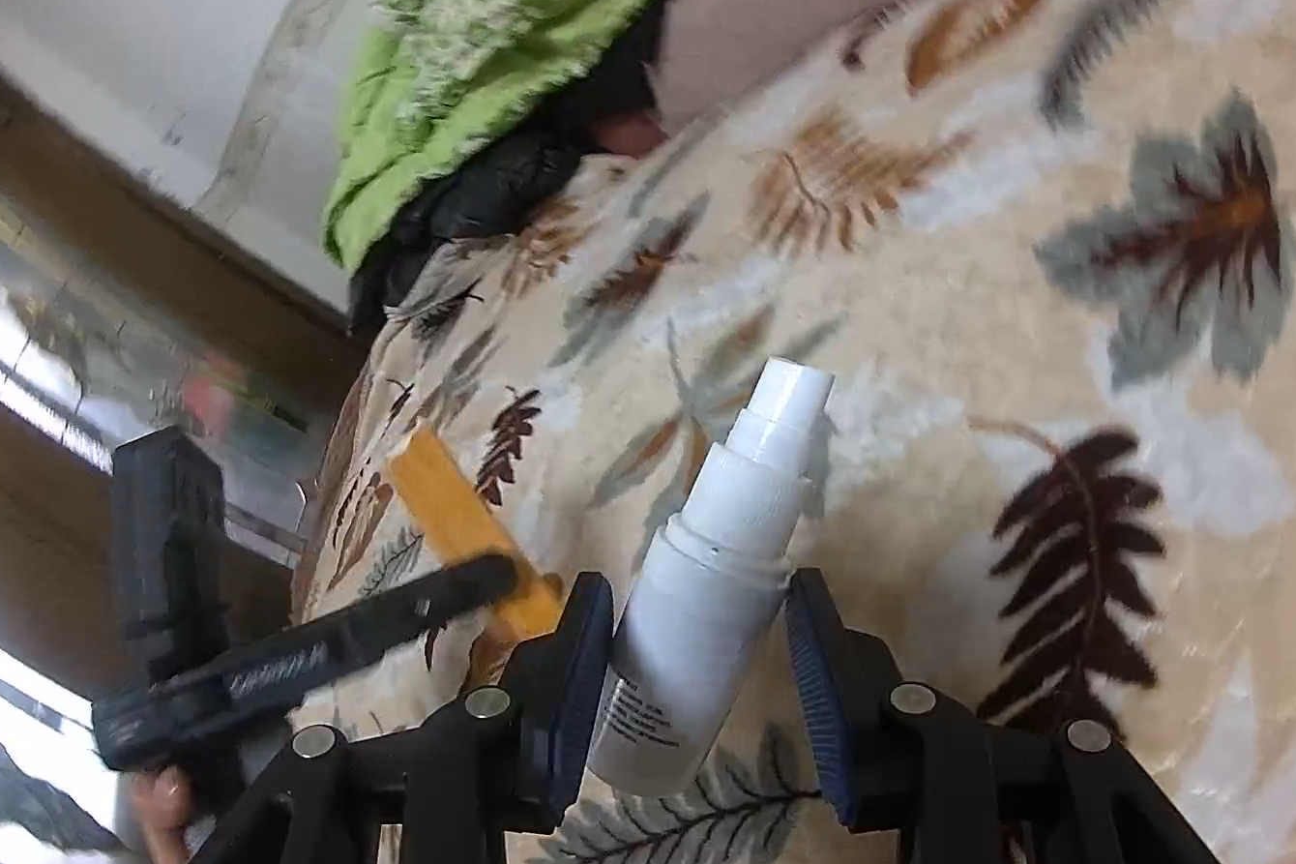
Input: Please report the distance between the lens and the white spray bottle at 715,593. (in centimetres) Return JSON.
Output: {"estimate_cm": 10.9}
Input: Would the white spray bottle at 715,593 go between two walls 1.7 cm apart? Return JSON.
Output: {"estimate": false}
